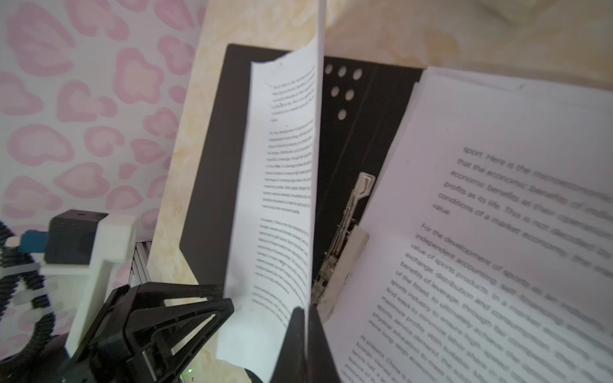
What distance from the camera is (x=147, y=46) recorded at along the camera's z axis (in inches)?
15.43

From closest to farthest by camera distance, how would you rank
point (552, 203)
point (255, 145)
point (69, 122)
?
point (552, 203), point (255, 145), point (69, 122)

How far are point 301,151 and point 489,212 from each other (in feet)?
0.462

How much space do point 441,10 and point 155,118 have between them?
50.1 centimetres

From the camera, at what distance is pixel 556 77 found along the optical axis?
0.348ft

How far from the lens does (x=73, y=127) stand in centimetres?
37.7

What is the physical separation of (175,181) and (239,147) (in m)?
0.205

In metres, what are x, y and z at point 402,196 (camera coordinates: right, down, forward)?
(0.063, 0.003, 0.145)

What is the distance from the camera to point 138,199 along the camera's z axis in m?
0.494

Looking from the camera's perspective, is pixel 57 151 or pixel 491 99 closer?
pixel 491 99

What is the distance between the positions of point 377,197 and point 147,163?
1.679ft

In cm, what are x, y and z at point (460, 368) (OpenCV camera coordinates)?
(8.5, 9.1, 12.0)

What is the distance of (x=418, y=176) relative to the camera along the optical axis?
0.459ft

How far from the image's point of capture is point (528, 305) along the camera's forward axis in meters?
0.106

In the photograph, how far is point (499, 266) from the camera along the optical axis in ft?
0.372

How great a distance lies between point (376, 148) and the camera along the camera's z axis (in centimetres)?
15.9

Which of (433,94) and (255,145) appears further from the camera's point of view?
(255,145)

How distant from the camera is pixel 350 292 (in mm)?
164

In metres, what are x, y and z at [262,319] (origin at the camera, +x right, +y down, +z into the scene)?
(-0.043, 0.118, 0.216)

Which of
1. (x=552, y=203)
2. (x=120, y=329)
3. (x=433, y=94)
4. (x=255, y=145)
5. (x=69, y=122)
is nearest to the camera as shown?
(x=552, y=203)

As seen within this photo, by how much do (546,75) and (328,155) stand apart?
0.127m

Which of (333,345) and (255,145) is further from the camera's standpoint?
(255,145)

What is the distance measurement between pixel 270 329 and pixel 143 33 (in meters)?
0.487
